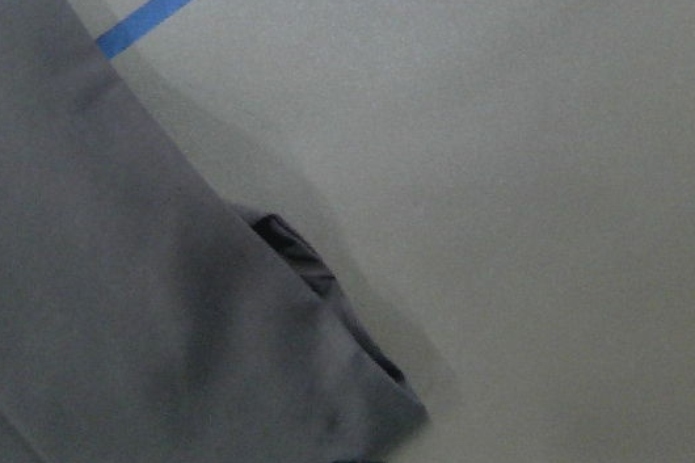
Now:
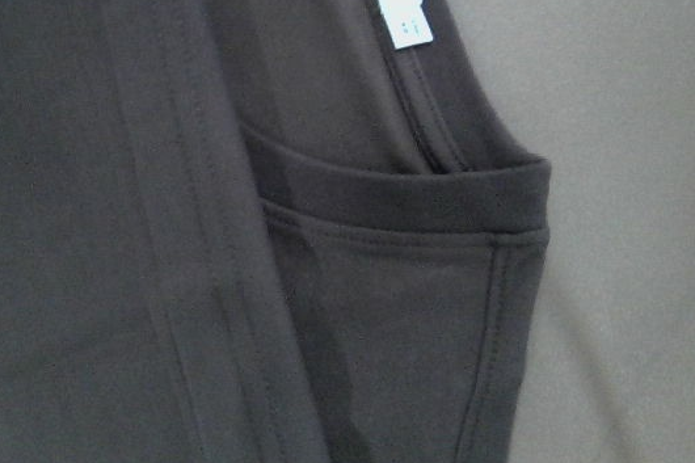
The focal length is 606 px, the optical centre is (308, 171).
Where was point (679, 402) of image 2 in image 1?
out of view
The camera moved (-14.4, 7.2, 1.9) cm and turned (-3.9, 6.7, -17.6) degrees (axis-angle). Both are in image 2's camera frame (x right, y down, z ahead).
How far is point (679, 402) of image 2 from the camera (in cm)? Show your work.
Same point in image 1: out of view, so can't triangulate
Estimated depth ≈ 17.2 cm
